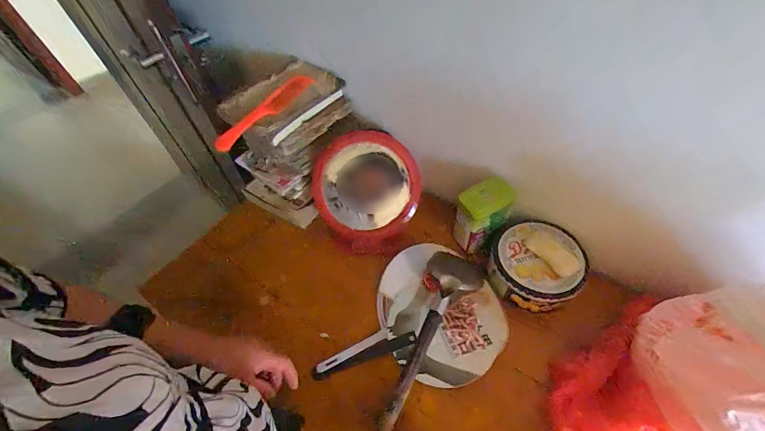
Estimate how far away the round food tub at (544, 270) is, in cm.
57.2
